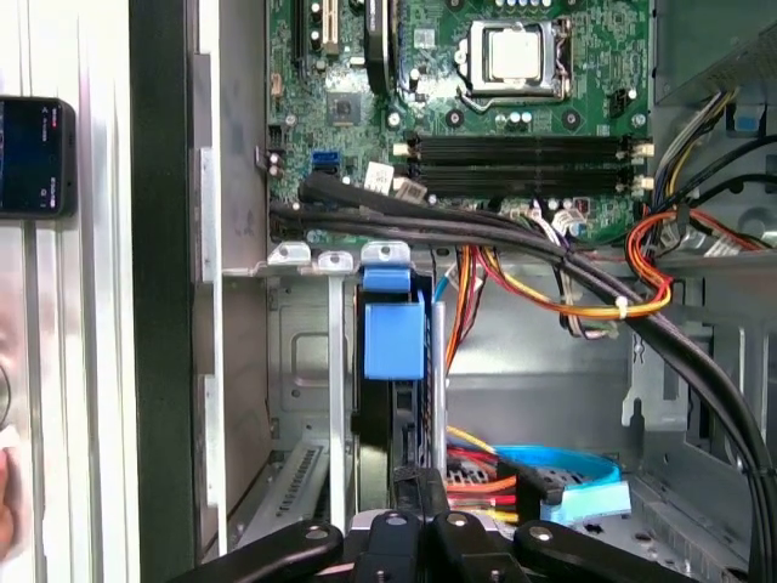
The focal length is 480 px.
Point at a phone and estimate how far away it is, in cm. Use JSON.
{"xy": [38, 158], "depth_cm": 31.2}
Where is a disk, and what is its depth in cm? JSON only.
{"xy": [393, 341], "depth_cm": 17.0}
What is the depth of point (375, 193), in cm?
23.8
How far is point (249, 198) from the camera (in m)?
0.276
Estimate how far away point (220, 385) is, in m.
0.162
